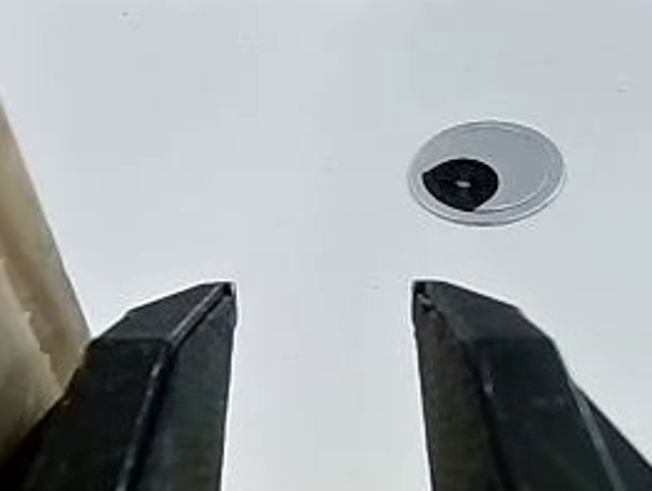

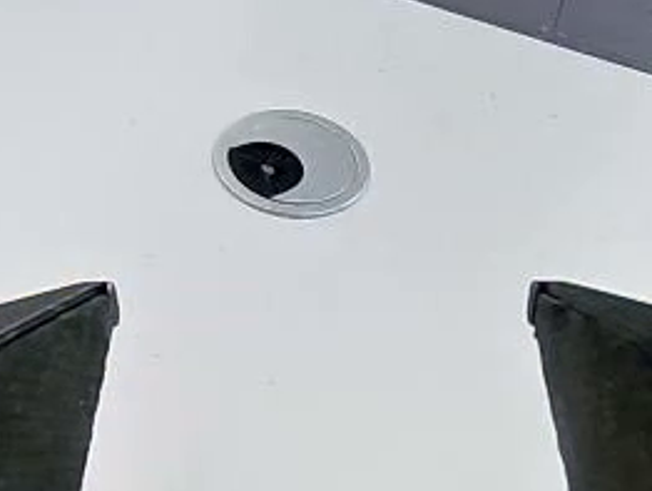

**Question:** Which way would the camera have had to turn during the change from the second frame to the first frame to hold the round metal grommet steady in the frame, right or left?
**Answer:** right

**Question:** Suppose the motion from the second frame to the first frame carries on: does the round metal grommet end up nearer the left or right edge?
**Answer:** right

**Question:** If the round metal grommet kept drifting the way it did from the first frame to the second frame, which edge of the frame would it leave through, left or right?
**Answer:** left

